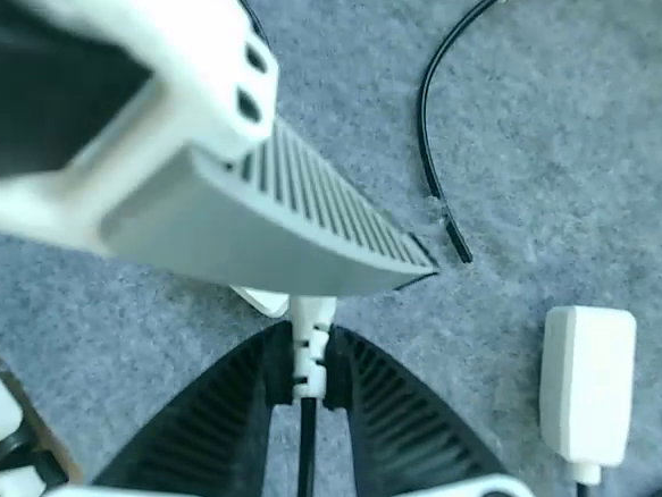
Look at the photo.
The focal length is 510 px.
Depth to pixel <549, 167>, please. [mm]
200 millimetres
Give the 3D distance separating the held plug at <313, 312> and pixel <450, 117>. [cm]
11.7 centimetres
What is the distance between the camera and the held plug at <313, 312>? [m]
0.128 metres
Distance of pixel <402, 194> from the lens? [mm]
200 millimetres
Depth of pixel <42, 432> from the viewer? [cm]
18.6 centimetres
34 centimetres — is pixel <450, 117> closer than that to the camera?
yes
